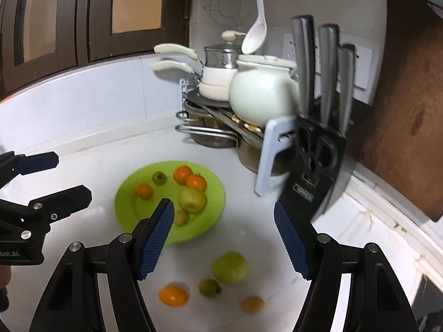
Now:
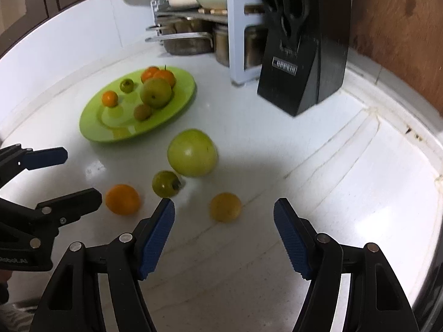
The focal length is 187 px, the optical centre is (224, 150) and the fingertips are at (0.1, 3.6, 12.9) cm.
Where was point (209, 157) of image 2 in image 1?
[244, 273]
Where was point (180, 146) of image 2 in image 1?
[224, 265]
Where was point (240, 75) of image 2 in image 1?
[263, 189]
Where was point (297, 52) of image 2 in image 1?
[316, 185]
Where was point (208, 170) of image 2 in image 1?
[241, 280]
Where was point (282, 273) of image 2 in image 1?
out of view
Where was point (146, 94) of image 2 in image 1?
[186, 204]
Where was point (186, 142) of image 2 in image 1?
[230, 264]
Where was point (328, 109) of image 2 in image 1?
[331, 217]
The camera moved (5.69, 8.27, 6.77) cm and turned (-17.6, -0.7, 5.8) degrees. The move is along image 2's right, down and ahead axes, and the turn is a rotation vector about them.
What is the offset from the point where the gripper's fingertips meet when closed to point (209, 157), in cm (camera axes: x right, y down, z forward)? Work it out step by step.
In image 1: (244, 273)
Lens distortion: too large to triangulate
Depth ≈ 17.9 cm
Right of the camera = (x − centre x) × depth / focal length = (209 − 224) × 17.9 / 187 = -1.4 cm
Down from the camera = (y − centre y) × depth / focal length = (157 − 150) × 17.9 / 187 = 0.7 cm
Offset = (right, down, depth) − fingertips = (-1.4, 0.7, 17.9) − (0.1, 3.6, 12.9) = (-1.5, -2.9, 5.0) cm
Would the fingertips close on that exact spot? no
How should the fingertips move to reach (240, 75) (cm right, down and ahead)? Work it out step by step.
In image 1: (263, 189)
Lens distortion: too large to triangulate
Depth ≈ 29.2 cm
Right of the camera ≈ 2.6 cm
Down from the camera ≈ -12.4 cm
Offset = (right, down, depth) − fingertips = (2.6, -12.4, 29.2) − (0.1, 3.6, 12.9) = (2.5, -16.0, 16.3) cm
Would the fingertips close on that exact spot? no
